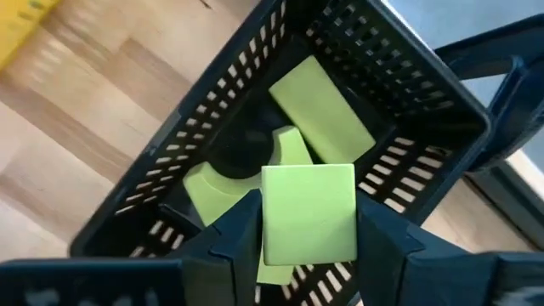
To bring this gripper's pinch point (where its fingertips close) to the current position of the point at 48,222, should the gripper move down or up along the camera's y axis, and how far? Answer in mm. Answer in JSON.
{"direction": "down", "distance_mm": 20}

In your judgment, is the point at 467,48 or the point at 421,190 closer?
the point at 421,190

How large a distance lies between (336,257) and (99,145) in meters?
0.140

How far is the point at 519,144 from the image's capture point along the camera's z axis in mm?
138

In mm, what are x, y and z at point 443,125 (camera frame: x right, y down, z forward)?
(84, -15, 139)

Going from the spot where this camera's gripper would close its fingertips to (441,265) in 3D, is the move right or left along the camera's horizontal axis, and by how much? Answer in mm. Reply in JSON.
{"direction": "right", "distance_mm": 18}

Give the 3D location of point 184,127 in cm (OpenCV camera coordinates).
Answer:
(-3.7, -1.1, 11.2)

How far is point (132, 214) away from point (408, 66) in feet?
0.468

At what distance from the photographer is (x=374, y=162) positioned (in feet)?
0.545

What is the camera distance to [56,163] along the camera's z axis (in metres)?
0.150

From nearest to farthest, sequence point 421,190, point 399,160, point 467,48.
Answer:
point 421,190 < point 399,160 < point 467,48

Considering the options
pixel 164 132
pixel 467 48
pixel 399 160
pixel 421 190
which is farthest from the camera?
pixel 467 48

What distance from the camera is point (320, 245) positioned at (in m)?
0.086

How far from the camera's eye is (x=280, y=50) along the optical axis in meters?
0.154

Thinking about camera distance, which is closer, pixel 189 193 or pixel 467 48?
pixel 189 193

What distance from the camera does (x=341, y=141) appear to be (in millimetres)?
153

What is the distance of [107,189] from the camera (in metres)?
0.155

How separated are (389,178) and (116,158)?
0.152 m

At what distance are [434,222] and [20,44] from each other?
26.0 centimetres

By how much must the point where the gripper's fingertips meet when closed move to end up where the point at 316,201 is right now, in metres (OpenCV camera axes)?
(0.002, -0.004, -0.022)

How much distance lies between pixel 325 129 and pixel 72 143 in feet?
0.455

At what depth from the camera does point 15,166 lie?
0.148m

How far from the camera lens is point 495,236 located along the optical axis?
0.620ft

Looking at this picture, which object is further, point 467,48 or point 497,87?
point 467,48

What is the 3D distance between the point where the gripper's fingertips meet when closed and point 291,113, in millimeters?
56

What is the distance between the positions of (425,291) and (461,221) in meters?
0.165

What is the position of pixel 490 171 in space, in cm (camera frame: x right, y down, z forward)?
(13.0, 1.0, 16.7)
